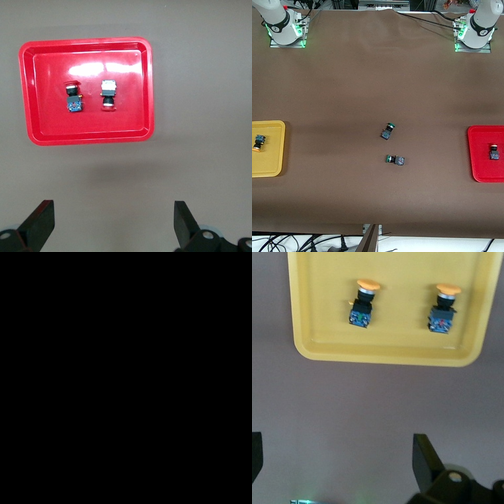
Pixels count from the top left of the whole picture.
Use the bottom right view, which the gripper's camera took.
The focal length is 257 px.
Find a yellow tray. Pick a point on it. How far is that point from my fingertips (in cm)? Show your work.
Where the fingertips would meet: at (340, 439), depth: about 16.4 cm
Yellow tray: at (382, 357), depth: about 46.9 cm
Forward = object depth - fingertip depth = 46.9 - 16.4 = 30.5 cm
Right of the fingertips: about 5.8 cm
Down from the fingertips: about -4.0 cm
Straight-line distance = sqrt(forward^2 + right^2 + down^2) = sqrt(30.5^2 + 5.8^2 + (-4.0)^2) = 31.3 cm
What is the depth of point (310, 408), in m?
0.552
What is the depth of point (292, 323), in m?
0.479
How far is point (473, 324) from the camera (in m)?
0.448
